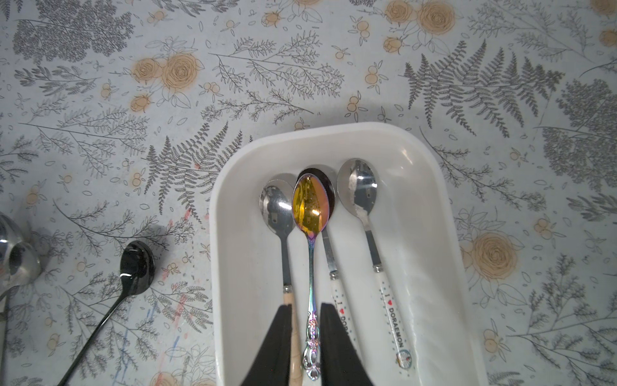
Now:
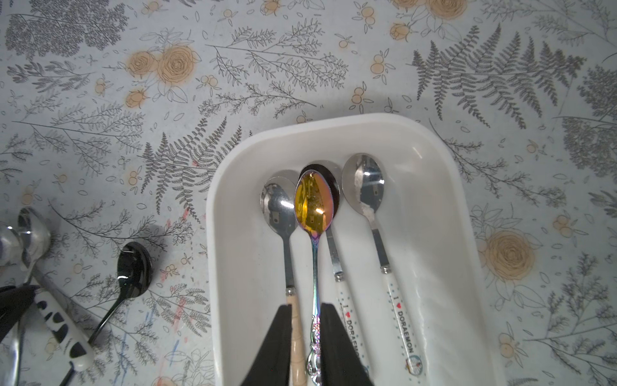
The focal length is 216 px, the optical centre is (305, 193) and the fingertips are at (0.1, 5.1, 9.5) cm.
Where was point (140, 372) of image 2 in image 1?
[140, 367]
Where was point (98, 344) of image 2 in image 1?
[99, 341]
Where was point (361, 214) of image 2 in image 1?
[355, 215]
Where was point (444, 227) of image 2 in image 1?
[431, 228]
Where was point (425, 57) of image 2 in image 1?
[416, 69]
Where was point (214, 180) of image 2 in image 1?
[217, 182]
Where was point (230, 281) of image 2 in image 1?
[231, 278]
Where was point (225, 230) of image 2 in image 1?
[226, 230]
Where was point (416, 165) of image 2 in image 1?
[406, 170]
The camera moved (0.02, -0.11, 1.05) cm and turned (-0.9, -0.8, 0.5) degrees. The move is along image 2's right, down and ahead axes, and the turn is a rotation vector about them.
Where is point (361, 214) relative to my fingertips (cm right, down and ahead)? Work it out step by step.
Match in image 1: (355, 215)
Lens distortion: small
Corrected for the turn = (355, 215) rotated by (0.9, 0.8, -0.5) degrees = (358, 211)
Shift in x = 358 − 361 = -3 px, too small to triangulate
Estimated depth ≈ 19.2 cm
Right of the camera ≈ 5.0 cm
Down from the camera ≈ 1.7 cm
Offset = (right, down, depth) − fingertips = (5.0, 1.7, 19.2) − (0.1, 5.1, 9.5) = (4.9, -3.4, 9.7) cm
Would the fingertips close on that exact spot? no
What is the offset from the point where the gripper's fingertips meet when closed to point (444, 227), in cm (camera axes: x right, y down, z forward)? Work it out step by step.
Match in image 1: (431, 228)
Lens distortion: small
Corrected for the turn = (431, 228) rotated by (0.9, 0.8, -0.5) degrees = (435, 224)
Shift in x = 435 − 444 = -9 px, too small to triangulate
Estimated depth ≈ 14.4 cm
Right of the camera ≈ 9.2 cm
Down from the camera ≈ 2.1 cm
Offset = (right, down, depth) − fingertips = (9.2, 2.1, 14.4) − (0.1, 5.1, 9.5) = (9.1, -3.0, 4.9) cm
Would the fingertips close on that exact spot? no
